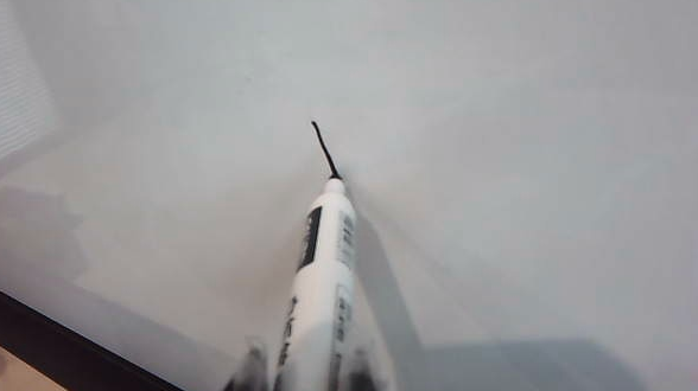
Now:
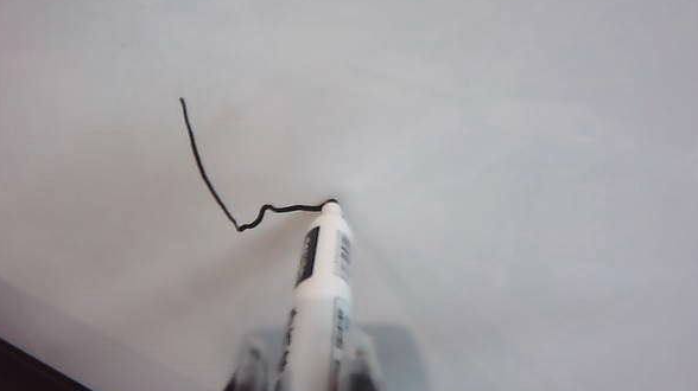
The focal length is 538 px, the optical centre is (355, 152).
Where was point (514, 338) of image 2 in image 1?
out of view
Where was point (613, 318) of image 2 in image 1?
out of view
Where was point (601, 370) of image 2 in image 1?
out of view
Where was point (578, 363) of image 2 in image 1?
out of view
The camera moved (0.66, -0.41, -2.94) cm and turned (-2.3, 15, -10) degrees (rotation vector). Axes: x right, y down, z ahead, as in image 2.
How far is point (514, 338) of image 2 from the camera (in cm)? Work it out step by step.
Match in image 1: out of view, so can't triangulate
Depth by eye ≈ 19.5 cm
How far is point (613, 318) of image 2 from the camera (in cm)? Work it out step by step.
Match in image 1: out of view, so can't triangulate
Depth by eye ≈ 18.1 cm
